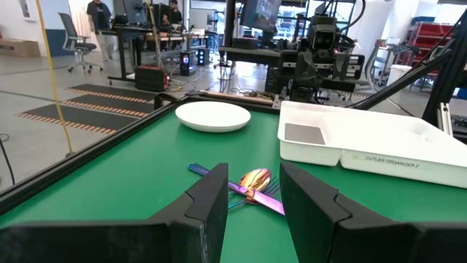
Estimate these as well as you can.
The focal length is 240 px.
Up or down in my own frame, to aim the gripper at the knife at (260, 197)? Go down.
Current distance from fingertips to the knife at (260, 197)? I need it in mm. My estimate: 257 mm.
